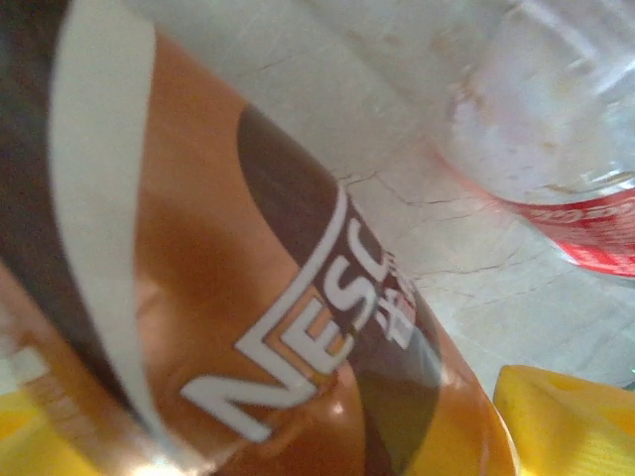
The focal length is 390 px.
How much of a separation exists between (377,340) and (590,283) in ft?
0.46

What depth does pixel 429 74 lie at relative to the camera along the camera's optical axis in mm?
98

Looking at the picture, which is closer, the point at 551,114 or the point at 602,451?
the point at 602,451

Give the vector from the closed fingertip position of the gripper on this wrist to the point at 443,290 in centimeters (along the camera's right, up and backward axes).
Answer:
(4.2, 1.9, -3.5)

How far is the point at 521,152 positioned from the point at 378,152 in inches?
1.96

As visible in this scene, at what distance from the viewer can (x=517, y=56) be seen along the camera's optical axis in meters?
0.10

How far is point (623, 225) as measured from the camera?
7.2 cm

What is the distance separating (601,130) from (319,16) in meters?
0.10

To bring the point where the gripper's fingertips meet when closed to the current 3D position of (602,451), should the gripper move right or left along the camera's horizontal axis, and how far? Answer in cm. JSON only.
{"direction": "right", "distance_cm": 4.5}

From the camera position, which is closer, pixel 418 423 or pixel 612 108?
pixel 418 423

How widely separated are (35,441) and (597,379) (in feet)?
0.74

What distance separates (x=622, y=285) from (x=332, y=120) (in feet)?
0.50

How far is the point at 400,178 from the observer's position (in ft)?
0.35

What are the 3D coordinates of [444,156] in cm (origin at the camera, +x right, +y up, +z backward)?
(3.7, 2.3, -10.9)

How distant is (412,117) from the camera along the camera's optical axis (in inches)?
3.98

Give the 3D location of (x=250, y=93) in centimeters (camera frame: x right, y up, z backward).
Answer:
(-1.3, 3.2, -8.5)

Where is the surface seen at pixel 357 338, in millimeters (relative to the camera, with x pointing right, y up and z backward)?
(7, -15, -58)

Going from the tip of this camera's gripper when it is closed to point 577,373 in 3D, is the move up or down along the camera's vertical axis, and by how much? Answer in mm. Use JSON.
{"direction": "down", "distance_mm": 27}

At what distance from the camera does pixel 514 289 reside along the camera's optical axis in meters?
0.14

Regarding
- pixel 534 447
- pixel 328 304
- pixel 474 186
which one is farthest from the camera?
pixel 474 186

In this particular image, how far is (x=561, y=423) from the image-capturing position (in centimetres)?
7.0

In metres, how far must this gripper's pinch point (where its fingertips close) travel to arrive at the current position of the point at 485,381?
0.09

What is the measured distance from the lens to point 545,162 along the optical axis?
123 mm

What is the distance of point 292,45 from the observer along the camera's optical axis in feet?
0.28

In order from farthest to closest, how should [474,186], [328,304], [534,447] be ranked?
[474,186]
[534,447]
[328,304]

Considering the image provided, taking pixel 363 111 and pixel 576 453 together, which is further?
pixel 363 111
